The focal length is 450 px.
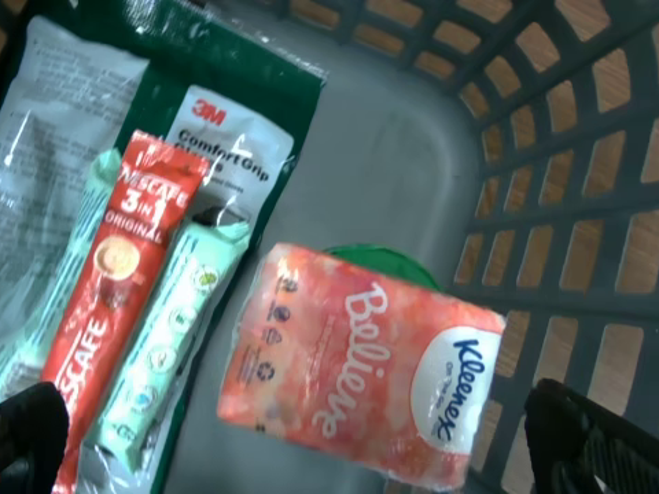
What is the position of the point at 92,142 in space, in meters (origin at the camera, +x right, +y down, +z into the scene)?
(-0.105, -0.047, 0.191)

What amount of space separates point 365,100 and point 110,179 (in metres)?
0.14

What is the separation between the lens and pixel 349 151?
24.5 centimetres

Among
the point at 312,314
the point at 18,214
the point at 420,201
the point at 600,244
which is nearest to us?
the point at 312,314

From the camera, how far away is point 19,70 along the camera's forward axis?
0.587 ft

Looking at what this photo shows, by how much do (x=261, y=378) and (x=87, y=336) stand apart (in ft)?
0.30

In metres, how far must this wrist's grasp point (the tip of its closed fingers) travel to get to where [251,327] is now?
0.03

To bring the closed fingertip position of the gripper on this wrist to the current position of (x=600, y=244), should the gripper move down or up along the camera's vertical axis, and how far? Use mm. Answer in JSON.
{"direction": "up", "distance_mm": 35}

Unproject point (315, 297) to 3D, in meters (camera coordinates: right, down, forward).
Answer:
(-0.004, 0.014, 0.124)

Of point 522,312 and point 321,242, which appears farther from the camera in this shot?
point 321,242

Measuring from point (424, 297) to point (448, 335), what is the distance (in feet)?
0.04

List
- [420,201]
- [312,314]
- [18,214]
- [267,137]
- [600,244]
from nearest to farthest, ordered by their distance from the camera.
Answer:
[312,314] < [600,244] < [18,214] < [267,137] < [420,201]

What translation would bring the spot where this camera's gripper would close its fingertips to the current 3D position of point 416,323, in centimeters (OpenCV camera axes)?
(3.2, -1.3, 3.2)

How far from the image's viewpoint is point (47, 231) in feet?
0.62

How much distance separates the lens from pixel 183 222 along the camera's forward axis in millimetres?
186

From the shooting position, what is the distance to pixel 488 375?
130mm

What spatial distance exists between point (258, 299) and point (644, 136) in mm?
135

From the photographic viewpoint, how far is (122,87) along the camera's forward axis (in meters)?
0.19

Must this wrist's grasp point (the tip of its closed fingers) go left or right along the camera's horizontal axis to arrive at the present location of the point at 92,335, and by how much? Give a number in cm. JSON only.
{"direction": "left", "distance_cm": 8.5}

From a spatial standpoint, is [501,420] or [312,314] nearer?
[312,314]

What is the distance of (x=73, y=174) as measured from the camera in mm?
192

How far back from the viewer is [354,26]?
0.22 meters

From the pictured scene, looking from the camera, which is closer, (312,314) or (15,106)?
(312,314)

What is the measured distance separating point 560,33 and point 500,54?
0.096ft

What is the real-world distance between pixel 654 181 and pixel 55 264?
0.23m

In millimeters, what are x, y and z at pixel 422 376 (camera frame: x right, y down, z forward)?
(25, 36, 124)

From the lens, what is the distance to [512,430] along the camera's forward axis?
15.9 cm
